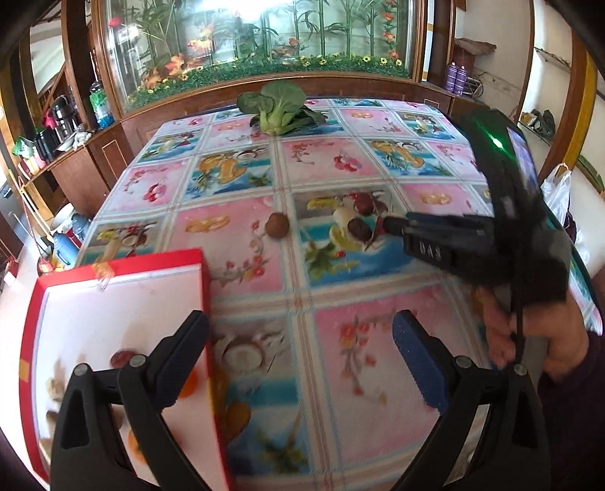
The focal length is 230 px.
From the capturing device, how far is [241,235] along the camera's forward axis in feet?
0.76

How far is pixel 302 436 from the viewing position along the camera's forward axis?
0.12 m

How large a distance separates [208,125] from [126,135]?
1.01 m

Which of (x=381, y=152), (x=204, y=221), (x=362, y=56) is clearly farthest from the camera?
(x=362, y=56)

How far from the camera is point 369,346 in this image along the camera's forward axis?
0.16m

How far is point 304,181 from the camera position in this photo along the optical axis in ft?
0.94

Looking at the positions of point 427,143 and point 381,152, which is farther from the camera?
point 427,143

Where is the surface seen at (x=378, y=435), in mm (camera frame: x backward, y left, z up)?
(-114, -53, -127)

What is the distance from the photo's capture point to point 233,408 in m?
0.13

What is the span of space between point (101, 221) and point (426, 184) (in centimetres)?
47.0

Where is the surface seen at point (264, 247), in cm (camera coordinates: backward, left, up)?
(-22.2, 3.4, 0.2)

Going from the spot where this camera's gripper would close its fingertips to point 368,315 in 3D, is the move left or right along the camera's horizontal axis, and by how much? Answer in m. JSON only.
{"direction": "right", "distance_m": 0.054}

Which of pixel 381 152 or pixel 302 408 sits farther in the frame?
pixel 381 152

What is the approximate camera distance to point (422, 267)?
20.0cm

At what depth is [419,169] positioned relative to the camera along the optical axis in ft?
1.01

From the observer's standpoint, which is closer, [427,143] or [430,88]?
[427,143]

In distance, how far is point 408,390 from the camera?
0.435 ft

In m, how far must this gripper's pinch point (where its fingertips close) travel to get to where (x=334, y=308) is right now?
0.06

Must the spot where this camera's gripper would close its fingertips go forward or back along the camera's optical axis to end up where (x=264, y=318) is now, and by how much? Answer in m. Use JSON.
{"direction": "forward", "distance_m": 0.046}

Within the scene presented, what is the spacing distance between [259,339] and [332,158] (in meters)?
0.27

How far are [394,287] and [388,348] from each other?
2.20 inches

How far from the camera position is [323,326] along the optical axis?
0.17m

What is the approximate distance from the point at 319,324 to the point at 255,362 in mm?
57

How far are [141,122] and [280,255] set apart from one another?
1.31 m

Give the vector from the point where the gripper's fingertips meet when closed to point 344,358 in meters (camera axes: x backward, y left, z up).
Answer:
(-0.023, -0.033, -0.045)

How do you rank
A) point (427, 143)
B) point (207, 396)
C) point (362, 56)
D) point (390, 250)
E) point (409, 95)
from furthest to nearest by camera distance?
point (409, 95) > point (362, 56) > point (427, 143) > point (390, 250) > point (207, 396)

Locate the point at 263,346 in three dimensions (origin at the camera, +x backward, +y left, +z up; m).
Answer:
(-0.161, 0.027, -0.073)
